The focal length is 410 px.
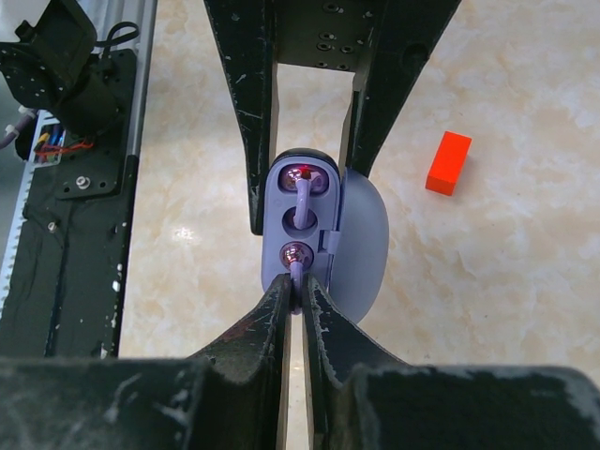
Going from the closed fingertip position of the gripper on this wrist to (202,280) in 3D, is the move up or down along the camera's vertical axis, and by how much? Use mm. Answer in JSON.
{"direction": "down", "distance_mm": 30}

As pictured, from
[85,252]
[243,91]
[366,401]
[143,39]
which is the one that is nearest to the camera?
[366,401]

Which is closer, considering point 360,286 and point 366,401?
point 366,401

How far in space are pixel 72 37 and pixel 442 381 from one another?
42.5 centimetres

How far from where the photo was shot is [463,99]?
0.405 meters

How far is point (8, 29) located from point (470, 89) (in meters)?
0.407

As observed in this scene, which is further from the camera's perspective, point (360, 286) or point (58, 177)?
point (58, 177)

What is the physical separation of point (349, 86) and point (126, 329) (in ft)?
1.074

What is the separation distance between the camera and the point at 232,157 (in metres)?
0.421

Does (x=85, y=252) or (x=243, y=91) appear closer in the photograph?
(x=243, y=91)

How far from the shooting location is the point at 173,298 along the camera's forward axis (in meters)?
0.372

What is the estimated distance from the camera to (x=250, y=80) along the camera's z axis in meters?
0.131

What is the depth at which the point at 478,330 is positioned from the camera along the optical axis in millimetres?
320

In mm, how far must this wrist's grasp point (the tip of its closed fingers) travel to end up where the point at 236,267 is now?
233

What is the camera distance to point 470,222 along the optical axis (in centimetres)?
35.5

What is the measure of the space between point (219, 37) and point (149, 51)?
44.8 centimetres

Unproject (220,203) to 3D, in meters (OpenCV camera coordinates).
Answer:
(-0.078, -0.021, 0.403)

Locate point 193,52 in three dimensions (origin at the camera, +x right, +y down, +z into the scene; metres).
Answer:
(-0.128, -0.209, 0.491)

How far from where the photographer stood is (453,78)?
41.7 centimetres

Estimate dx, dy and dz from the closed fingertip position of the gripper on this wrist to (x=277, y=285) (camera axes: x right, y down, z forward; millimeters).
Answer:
(-6, -3, -23)

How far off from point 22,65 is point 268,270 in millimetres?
318

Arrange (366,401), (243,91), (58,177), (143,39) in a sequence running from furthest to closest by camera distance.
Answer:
(143,39) → (58,177) → (243,91) → (366,401)

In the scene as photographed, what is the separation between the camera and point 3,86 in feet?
1.679

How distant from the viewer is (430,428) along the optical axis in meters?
0.030

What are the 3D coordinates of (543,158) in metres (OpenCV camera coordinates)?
(0.225, -0.061, 0.368)

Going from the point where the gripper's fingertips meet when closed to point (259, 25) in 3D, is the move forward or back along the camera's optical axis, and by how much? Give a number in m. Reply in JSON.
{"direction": "back", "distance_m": 0.030}

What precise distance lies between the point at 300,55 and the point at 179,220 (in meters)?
0.268
